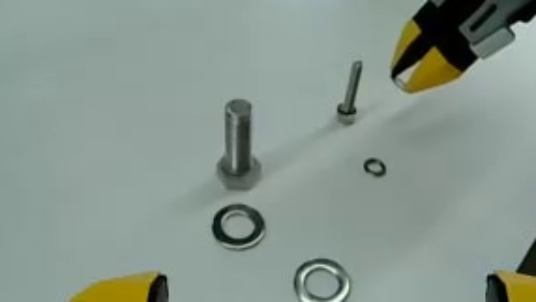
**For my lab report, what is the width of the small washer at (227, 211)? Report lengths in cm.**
about 3.6 centimeters

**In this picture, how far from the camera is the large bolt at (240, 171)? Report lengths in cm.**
about 28.4 centimeters

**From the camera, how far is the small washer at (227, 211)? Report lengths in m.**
about 0.270 meters

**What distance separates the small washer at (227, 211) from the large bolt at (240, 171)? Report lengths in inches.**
about 1.2 inches

